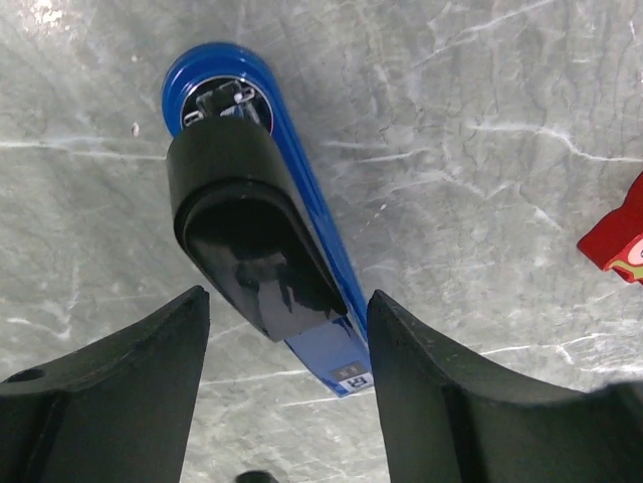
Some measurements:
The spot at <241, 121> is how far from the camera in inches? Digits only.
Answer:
3.9
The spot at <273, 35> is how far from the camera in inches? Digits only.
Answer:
5.2
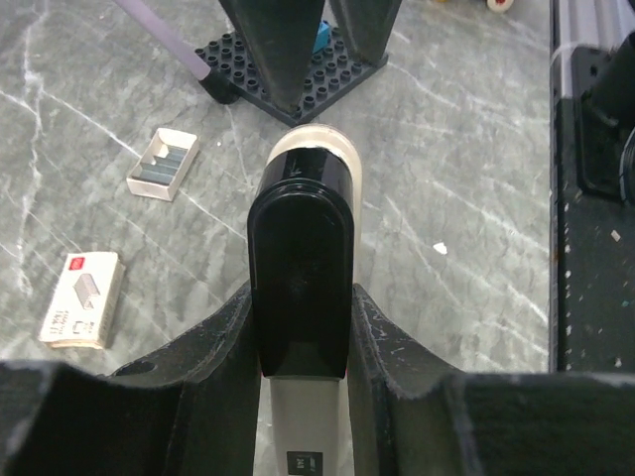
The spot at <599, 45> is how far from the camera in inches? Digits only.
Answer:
17.1
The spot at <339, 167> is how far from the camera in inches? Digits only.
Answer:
4.7
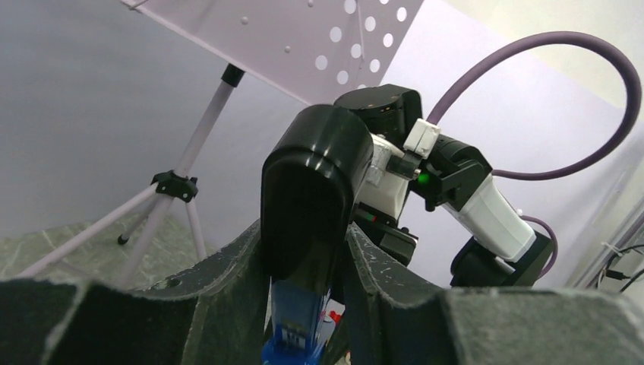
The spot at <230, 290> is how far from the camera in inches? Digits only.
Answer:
3.0
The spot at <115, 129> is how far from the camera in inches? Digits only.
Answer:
25.2
